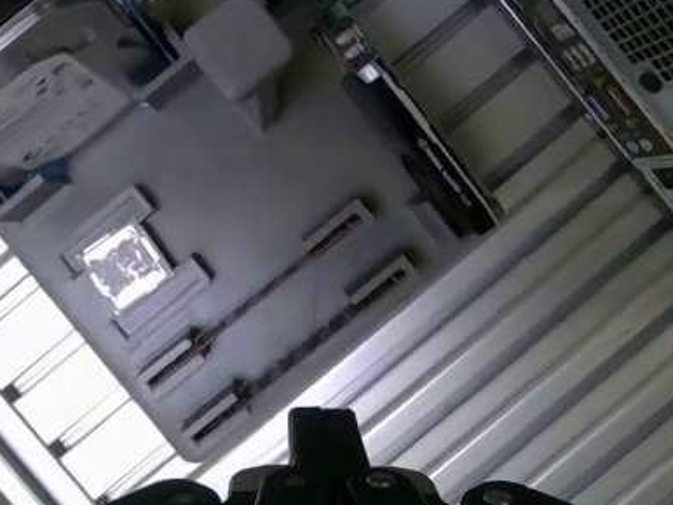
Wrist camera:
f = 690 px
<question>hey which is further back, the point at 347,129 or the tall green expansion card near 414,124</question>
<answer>point at 347,129</answer>
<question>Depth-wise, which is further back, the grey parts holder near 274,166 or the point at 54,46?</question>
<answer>grey parts holder near 274,166</answer>
